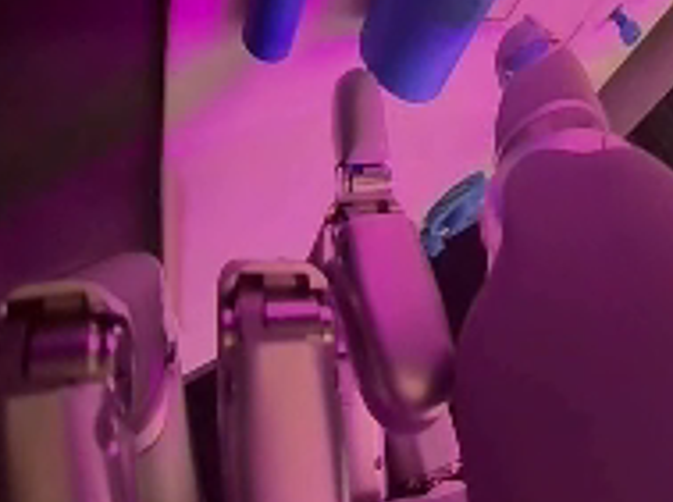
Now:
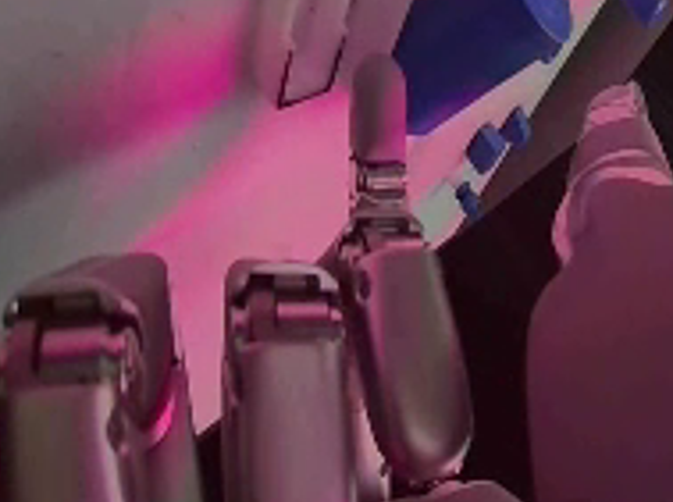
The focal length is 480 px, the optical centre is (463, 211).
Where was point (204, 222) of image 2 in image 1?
[386, 101]
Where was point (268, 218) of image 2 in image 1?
[419, 117]
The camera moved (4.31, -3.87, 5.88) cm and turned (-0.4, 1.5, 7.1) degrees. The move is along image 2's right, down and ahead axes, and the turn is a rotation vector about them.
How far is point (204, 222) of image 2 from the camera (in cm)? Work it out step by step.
In image 1: (386, 101)
Lens distortion: too large to triangulate
Estimated depth ≈ 14.8 cm
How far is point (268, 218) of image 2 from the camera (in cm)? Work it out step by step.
In image 1: (419, 117)
Lens distortion: too large to triangulate
Estimated depth ≈ 17.9 cm
